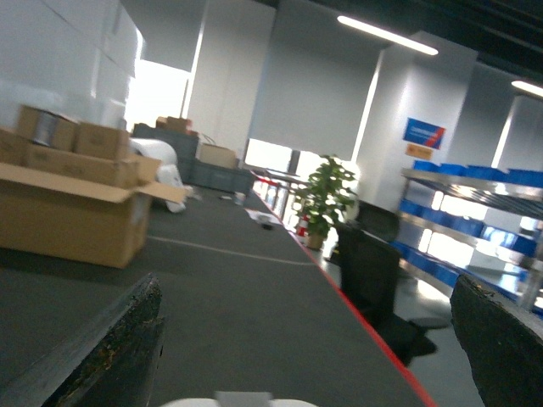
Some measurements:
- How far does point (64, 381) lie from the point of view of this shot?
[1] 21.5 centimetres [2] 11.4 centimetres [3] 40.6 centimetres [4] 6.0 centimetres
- 4
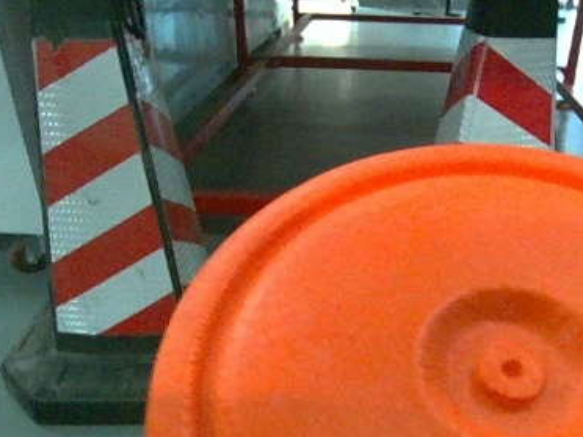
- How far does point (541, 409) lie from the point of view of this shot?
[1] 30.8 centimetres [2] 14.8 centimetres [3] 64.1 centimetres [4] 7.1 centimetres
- 4
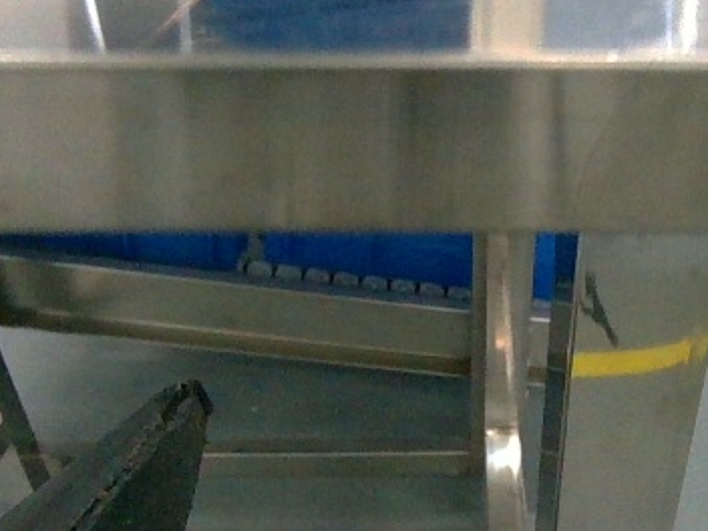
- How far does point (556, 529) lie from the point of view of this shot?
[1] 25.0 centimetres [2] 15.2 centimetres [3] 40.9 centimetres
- 1
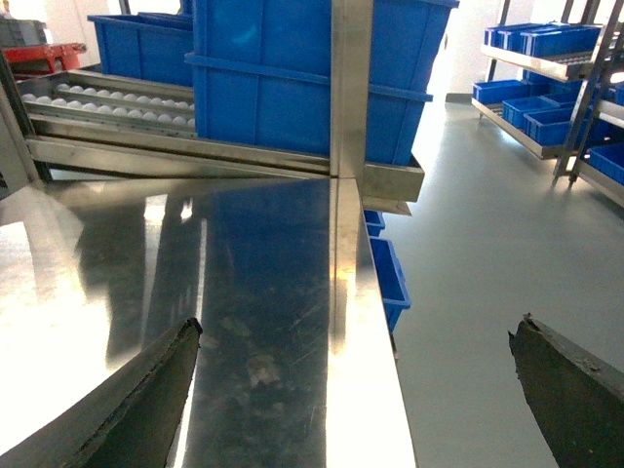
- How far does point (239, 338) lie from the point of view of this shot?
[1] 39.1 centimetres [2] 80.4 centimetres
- 1
